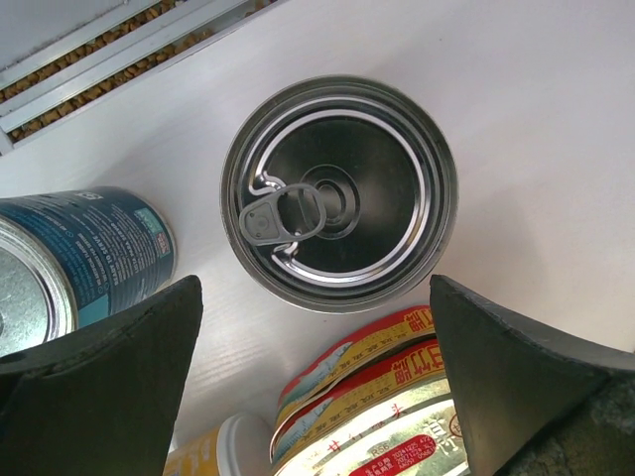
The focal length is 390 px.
After a left-right flip of the image, is the metal can at 340,193 to the left or right of the small can at 84,253?
left
Suppose a robot drags the small can at 84,253 a little to the right. Relative to the image, is that away from the centre or toward the centre?
toward the centre
